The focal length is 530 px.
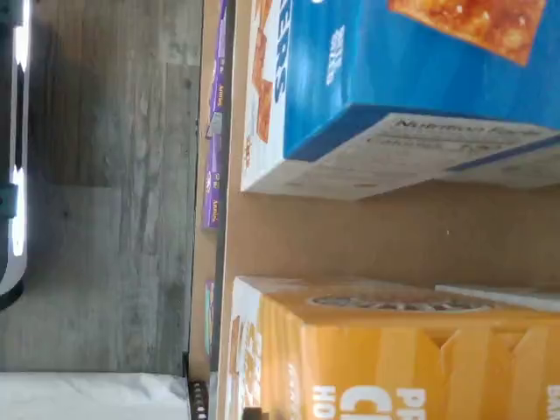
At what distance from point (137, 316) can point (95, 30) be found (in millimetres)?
551

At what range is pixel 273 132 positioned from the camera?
0.215 metres

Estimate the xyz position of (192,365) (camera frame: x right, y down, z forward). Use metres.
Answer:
(-0.172, 0.263, 0.957)

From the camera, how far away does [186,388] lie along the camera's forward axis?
0.944 meters

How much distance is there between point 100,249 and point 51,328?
6.45 inches

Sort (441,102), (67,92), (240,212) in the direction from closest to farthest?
1. (441,102)
2. (240,212)
3. (67,92)

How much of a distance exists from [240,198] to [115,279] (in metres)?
0.746

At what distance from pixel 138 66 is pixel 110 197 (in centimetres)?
25.9

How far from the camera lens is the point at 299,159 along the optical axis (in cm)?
19.3

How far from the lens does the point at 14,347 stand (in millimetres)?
951

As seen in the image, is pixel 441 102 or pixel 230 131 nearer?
pixel 441 102

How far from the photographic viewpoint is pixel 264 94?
243 mm

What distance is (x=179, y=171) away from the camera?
103.3 cm

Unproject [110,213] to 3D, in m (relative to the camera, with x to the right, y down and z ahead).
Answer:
(-0.334, -0.012, 1.001)

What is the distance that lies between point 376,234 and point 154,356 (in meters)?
0.774

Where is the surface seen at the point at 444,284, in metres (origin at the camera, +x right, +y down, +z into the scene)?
(0.102, 0.042, 0.345)

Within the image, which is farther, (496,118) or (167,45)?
(167,45)

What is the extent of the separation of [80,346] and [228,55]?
77.4 cm

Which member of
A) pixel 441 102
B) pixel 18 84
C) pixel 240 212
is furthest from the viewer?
pixel 18 84

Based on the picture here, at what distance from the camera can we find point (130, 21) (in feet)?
3.379

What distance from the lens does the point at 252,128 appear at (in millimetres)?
279

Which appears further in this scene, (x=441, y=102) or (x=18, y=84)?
(x=18, y=84)

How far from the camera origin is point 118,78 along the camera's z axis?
1.018m
